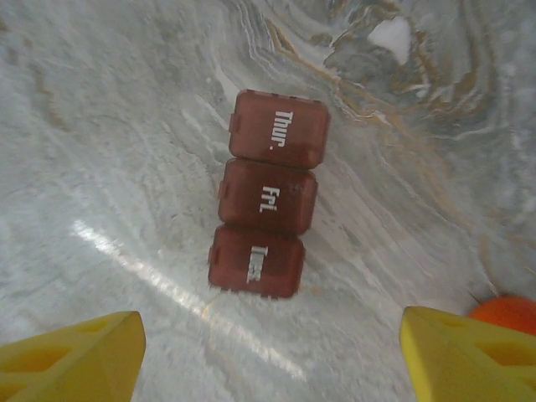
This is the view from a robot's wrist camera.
From this photo, how wide is the container, in cm? Digits only.
2.8
What is the true 3D distance from the orange bottle at pixel x=507, y=314 to the container at pixel x=266, y=216, in cm? Digits only.
11.9
How far does the container extend at its longest, in cm? Digits only.
4.0
